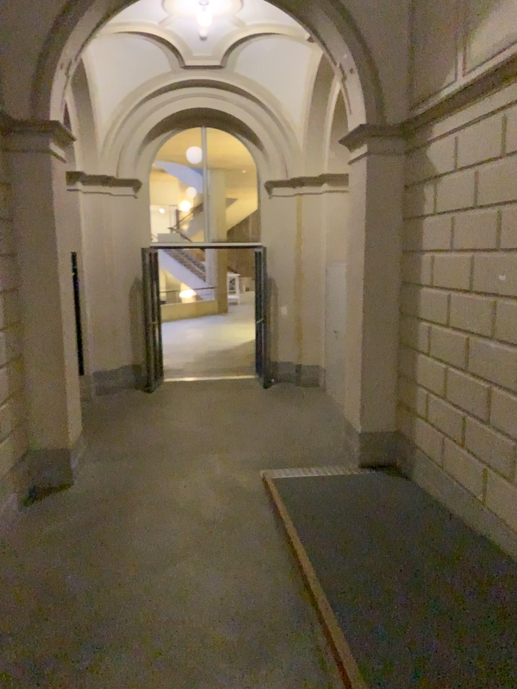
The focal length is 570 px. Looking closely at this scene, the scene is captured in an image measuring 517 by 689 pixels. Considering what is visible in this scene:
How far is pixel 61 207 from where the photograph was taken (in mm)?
4949

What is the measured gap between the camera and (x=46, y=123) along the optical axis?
466cm

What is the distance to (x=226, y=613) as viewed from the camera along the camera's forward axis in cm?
328

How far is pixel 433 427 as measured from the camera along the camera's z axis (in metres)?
4.60

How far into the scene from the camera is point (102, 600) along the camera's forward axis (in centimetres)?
341

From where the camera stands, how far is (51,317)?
4.91m

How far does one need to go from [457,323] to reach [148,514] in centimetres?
276

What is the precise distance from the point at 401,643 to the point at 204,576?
4.71 ft

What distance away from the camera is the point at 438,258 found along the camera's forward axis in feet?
14.5

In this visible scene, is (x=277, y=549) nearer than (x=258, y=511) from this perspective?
Yes

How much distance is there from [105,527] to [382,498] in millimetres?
2172

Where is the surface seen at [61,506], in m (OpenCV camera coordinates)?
(-1.56, 1.35, 4.60)

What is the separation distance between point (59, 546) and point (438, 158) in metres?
3.97

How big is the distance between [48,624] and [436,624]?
2071 millimetres

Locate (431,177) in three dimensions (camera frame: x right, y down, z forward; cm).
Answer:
(138, -126, 455)

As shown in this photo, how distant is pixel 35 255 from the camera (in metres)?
4.80

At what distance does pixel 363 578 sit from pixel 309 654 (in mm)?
523

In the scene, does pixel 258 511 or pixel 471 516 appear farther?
pixel 258 511

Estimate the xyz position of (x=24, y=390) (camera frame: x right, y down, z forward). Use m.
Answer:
(-1.95, 0.45, 4.80)

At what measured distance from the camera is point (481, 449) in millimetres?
3777
